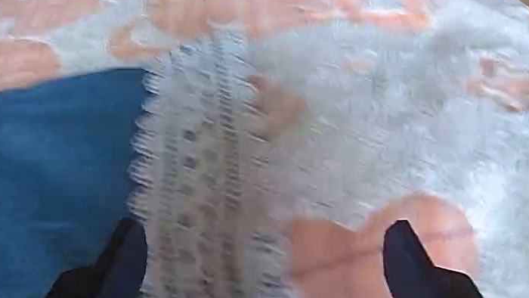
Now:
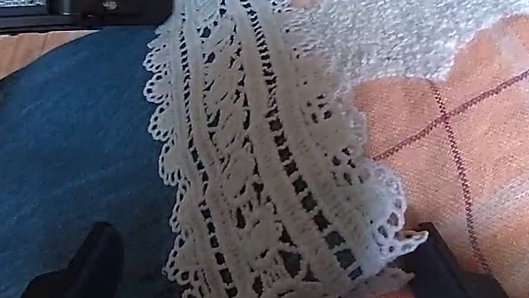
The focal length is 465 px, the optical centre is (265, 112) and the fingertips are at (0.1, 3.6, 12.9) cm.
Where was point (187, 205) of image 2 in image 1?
[154, 271]
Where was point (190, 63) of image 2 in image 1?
[176, 161]
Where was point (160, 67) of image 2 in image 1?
[147, 153]
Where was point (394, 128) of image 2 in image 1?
[310, 257]
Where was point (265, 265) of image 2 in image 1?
out of view
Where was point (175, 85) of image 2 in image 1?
[158, 174]
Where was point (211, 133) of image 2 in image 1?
[179, 229]
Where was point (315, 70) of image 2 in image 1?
[266, 202]
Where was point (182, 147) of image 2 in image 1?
[155, 229]
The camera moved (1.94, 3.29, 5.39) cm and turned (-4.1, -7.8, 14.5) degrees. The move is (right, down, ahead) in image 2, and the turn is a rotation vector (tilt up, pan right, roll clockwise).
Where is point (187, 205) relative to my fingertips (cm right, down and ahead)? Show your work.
In image 1: (154, 271)
Lens distortion: large, but it has little effect on this depth
Without the rotation = (154, 271) rotated by (4.1, 7.8, -14.5) degrees = (257, 246)
Disparity in x = 257 - 187 = 70 px
Pixels from centre = 257 - 265 = -8 px
Depth = (focal length × move right - pixels from centre × move ahead) / disparity = (465 × 1.94 - (-8) × 5.39) / 70 = (902.1 - (-43.12)) / 70 = 945.22 / 70 = 13.5 cm
Right of the camera = (x - centre x) × depth / focal length = (187 - 265) × 13.5 / 465 = -2.3 cm
Down from the camera = (y - centre y) × depth / focal length = (205 - 112) × 13.5 / 465 = 2.7 cm
From the fingertips = (right, down, depth) - fingertips = (-2.3, 2.7, 13.5) - (0.1, 3.6, 12.9) = (-2.4, -0.9, 0.6) cm
Between the fingers? maybe
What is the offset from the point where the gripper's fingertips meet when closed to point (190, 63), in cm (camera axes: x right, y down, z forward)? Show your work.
In image 1: (176, 161)
Lens distortion: small
Without the rotation = (176, 161) rotated by (4.1, 7.8, -14.5) degrees = (251, 140)
Disparity in y = 140 - 63 = 77 px
Pixels from centre = 140 - 112 = 28 px
Depth = (focal length × move down - pixels from centre × move ahead) / disparity = (465 × 3.29 - 28 × 5.39) / 77 = (1529.85 - 150.92) / 77 = 1378.93 / 77 = 17.9 cm
Right of the camera = (x - centre x) × depth / focal length = (190 - 265) × 17.9 / 465 = -2.9 cm
Down from the camera = (y - centre y) × depth / focal length = (63 - 112) × 17.9 / 465 = -1.9 cm
From the fingertips = (right, down, depth) - fingertips = (-2.9, -1.9, 17.9) - (0.1, 3.6, 12.9) = (-3.0, -5.5, 5.0) cm
Between the fingers? no
